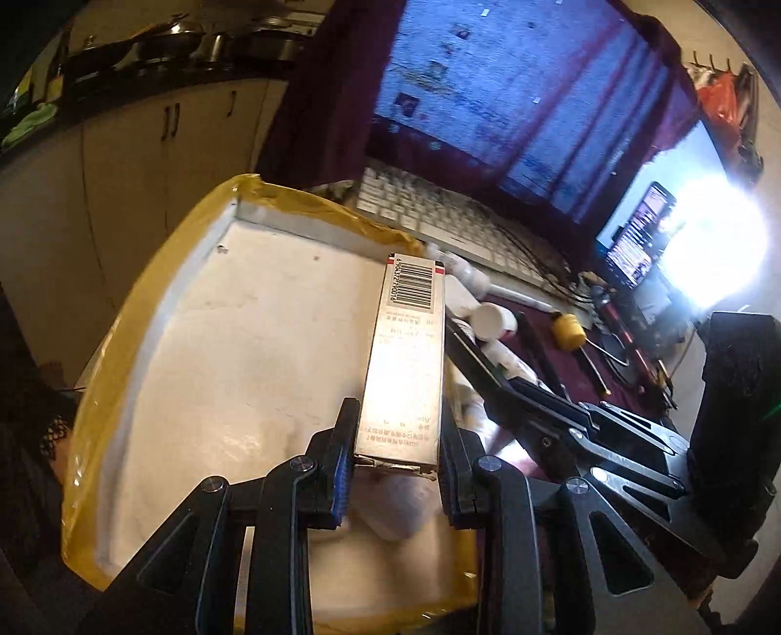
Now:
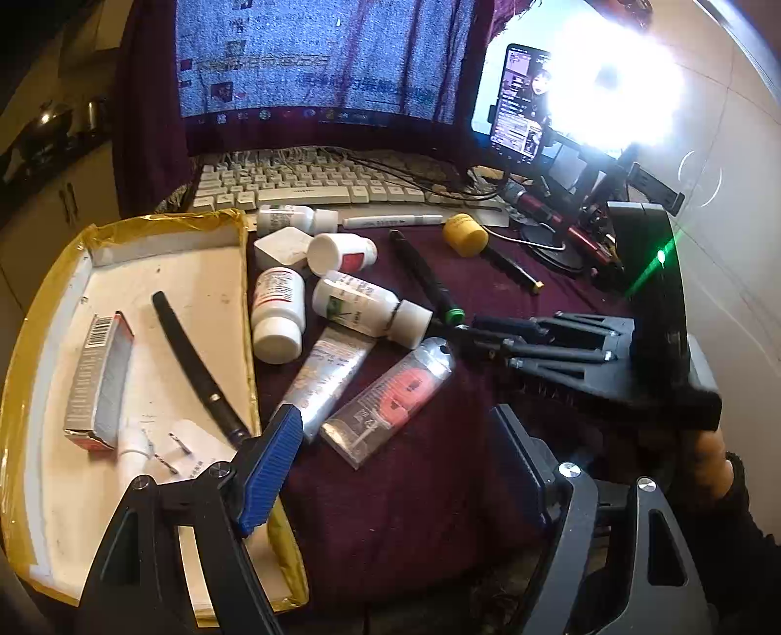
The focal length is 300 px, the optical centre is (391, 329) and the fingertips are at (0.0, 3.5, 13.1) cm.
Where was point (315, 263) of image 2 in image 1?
[480, 326]
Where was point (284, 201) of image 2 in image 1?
[443, 245]
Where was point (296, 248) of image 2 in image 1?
[461, 301]
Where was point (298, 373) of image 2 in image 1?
[468, 420]
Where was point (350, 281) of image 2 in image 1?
[513, 355]
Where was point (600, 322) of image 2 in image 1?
[652, 432]
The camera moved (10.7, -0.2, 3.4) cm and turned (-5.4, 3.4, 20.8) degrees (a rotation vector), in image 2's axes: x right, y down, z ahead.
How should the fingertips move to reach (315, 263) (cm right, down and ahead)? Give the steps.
In image 1: (480, 326)
Lens distortion: small
Corrected for the turn = (480, 326) rotated by (5.4, -3.4, -20.8) degrees = (450, 270)
Shift in x = 450 - 315 = 135 px
Pixels from centre = 450 - 391 = 59 px
Depth = (focal length * move right - pixels from centre * move ahead) / shift = (300 * 10.7 - 59 * 3.4) / 135 = (3210 - 200.6) / 135 = 3009.4 / 135 = 22.3 cm
Right of the camera ≈ -5.9 cm
Down from the camera ≈ -5.1 cm
Offset = (right, down, depth) - fingertips = (-5.9, -5.1, 22.3) - (0.0, 3.5, 13.1) = (-5.9, -8.6, 9.2) cm
Would the fingertips close on that exact spot? no
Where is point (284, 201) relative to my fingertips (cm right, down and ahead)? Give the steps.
In image 1: (443, 245)
Lens distortion: too large to triangulate
Depth ≈ 28.9 cm
Right of the camera ≈ -11.6 cm
Down from the camera ≈ -13.8 cm
Offset = (right, down, depth) - fingertips = (-11.6, -13.8, 28.9) - (0.0, 3.5, 13.1) = (-11.6, -17.3, 15.8) cm
Would the fingertips close on that exact spot? no
